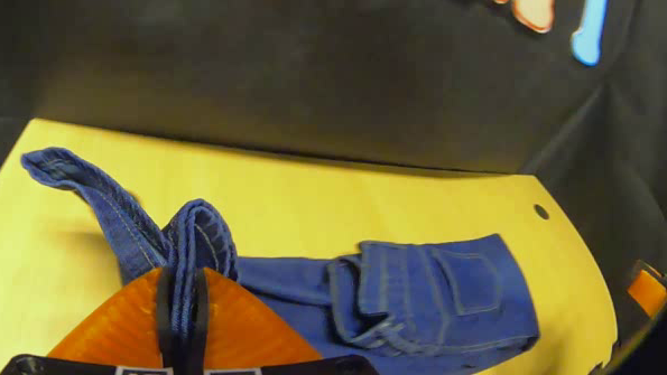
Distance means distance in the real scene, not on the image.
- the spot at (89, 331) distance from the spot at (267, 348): 5.0 centimeters
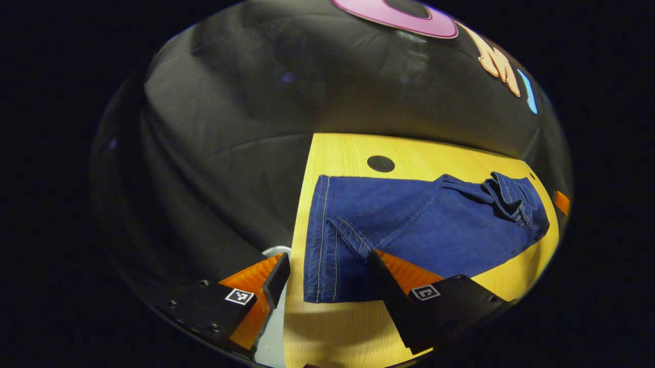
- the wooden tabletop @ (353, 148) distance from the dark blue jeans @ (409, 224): 20.5 centimeters
